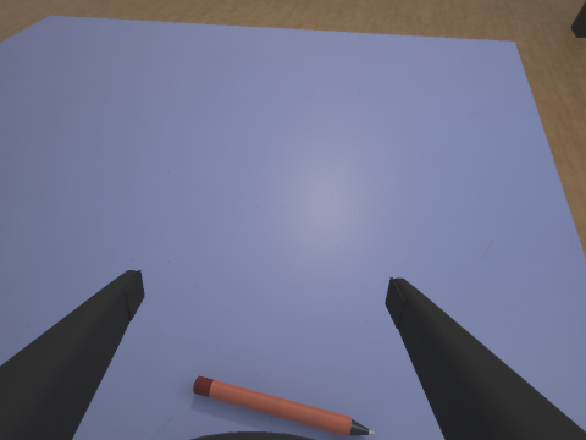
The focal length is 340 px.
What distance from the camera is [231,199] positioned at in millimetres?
339

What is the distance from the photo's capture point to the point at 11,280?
0.907 feet

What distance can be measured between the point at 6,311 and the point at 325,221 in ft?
0.914

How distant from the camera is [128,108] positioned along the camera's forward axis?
17.88 inches

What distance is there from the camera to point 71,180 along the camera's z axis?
359 mm

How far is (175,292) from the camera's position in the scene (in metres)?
0.271

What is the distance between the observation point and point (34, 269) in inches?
11.17

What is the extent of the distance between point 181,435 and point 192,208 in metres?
0.194

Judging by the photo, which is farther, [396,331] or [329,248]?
[329,248]

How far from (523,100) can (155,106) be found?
1.545 ft

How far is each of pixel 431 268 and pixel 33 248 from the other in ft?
1.160

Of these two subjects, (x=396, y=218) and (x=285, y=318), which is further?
(x=396, y=218)

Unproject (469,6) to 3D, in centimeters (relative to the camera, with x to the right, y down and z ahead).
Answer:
(116.0, -141.0, 237.9)

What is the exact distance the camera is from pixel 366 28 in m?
2.194

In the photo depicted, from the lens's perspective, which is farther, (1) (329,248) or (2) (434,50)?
(2) (434,50)

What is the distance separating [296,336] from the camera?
0.818ft

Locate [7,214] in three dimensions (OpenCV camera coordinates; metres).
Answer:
(-0.292, -0.005, 0.326)

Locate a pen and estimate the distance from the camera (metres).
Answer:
[280,407], 0.209 metres
